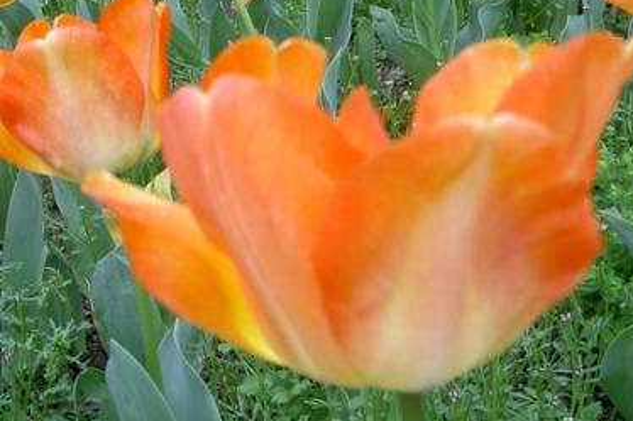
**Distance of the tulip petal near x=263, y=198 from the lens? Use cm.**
34.1

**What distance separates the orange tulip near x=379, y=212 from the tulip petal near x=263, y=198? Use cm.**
2.3

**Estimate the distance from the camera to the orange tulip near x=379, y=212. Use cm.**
33.9

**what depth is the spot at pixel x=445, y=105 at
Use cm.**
34.9

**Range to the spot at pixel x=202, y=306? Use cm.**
36.0

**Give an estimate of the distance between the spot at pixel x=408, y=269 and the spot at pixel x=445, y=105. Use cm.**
3.3

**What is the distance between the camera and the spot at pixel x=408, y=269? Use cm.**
34.6

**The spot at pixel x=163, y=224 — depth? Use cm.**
35.9

